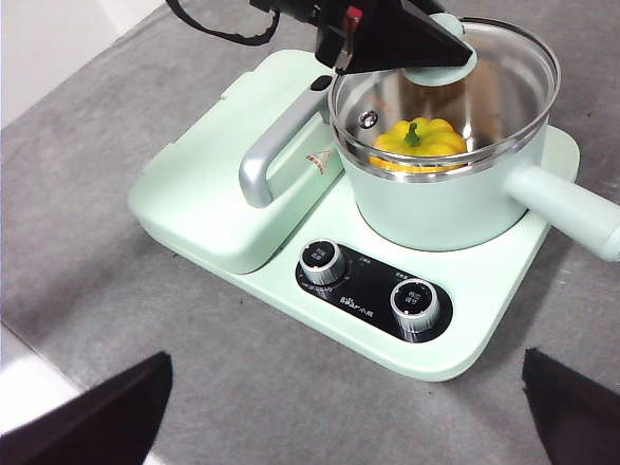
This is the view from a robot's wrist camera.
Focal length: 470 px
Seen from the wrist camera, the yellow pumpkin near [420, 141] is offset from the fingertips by 5.8 centimeters to the right.
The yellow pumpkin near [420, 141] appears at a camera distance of 37.4 centimeters.
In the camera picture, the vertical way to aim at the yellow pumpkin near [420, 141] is up.
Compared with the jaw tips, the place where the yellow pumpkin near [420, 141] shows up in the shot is higher.
